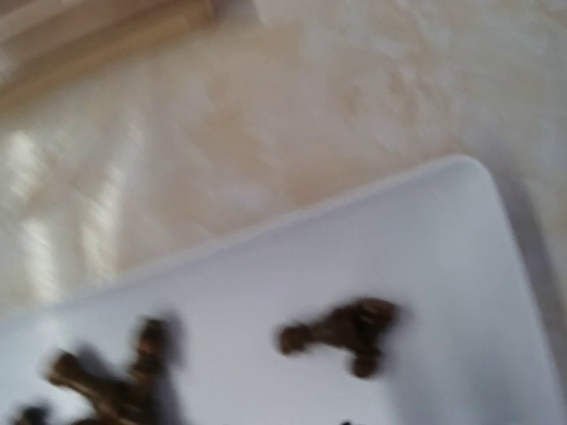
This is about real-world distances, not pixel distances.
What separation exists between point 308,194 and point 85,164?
0.297 ft

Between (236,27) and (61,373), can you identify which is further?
(236,27)

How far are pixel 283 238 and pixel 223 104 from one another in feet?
0.19

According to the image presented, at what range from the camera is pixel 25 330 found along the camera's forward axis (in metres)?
0.17

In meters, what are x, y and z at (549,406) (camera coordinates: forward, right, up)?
(0.150, 0.104, -0.075)

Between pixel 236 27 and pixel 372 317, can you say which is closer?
pixel 372 317

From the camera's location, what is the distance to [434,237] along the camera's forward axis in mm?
161

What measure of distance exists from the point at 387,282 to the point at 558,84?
0.363 feet

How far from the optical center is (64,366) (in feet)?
0.50

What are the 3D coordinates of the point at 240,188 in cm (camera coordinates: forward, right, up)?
(16.9, -1.5, 0.9)

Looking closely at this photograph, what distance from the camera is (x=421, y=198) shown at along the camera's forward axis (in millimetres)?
164

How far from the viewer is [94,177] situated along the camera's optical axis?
17.3cm

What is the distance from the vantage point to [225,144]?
0.564 feet

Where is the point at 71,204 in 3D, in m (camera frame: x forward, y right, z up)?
(0.172, -0.084, 0.003)

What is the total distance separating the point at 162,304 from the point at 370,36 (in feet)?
0.44

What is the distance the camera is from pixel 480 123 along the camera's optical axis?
16.7 cm

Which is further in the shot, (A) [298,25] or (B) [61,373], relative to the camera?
(A) [298,25]

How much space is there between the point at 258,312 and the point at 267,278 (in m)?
0.01

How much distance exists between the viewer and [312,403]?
0.513 ft

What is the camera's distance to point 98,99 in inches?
6.98

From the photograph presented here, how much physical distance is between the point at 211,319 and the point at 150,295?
25 millimetres
